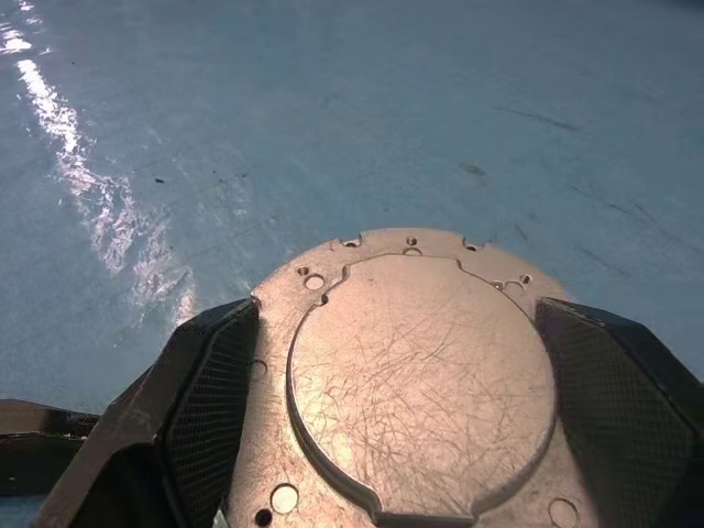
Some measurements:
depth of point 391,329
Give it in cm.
9.4 cm.
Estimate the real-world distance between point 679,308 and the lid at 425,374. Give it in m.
0.125 m.
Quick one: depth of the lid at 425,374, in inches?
3.4 in.
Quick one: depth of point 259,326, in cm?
10.2 cm.
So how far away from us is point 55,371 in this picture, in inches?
5.4 in.
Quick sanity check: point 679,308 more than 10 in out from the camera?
No.
